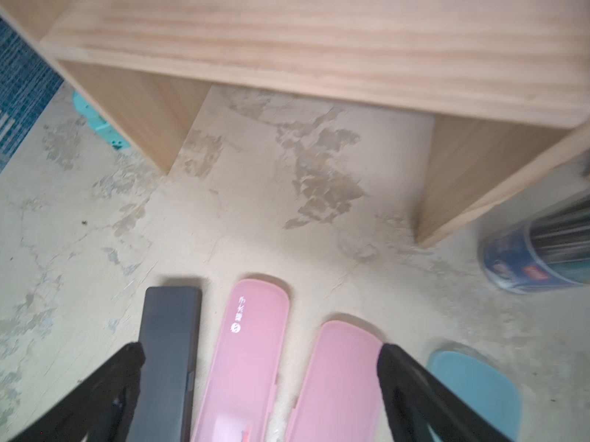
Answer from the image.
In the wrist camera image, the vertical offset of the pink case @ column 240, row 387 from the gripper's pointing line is 191 millimeters down.
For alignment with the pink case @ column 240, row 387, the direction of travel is left.
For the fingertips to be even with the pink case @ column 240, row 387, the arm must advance 106 millimeters.
